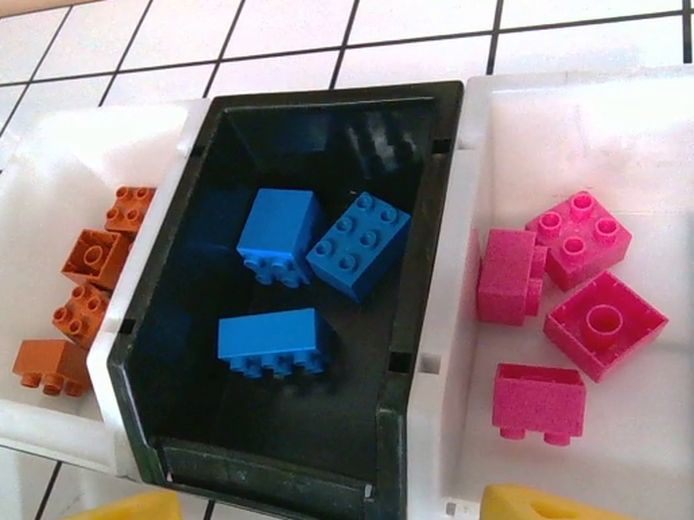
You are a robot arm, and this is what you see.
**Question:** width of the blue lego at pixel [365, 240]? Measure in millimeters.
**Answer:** 34 millimeters.

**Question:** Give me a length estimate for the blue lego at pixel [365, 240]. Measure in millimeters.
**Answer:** 49 millimeters.

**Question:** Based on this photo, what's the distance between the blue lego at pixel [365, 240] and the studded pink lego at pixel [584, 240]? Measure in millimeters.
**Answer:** 98 millimeters.

